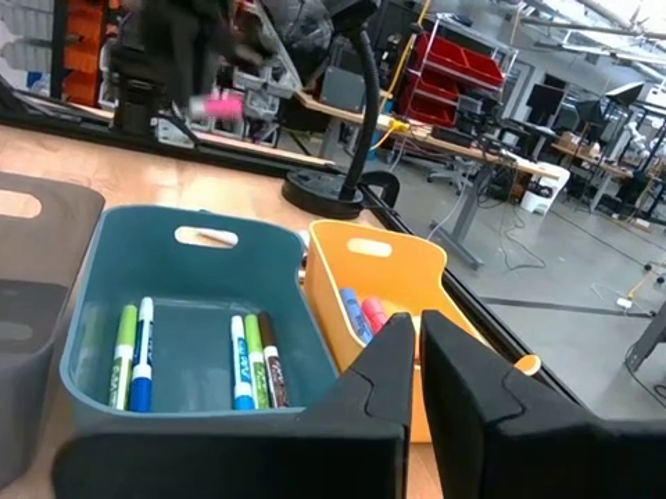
### Distance from camera to pixel (x=597, y=216) minus distance to pixel (x=608, y=337): what is it?
About 240 centimeters.

### farther from camera: pixel (x=640, y=239) or pixel (x=587, y=301)?
pixel (x=640, y=239)

### what depth is pixel (x=594, y=89) at
It's about 492 centimeters away.

### Along the viewing direction, how far away is pixel (x=623, y=61)?
473 centimeters or so.

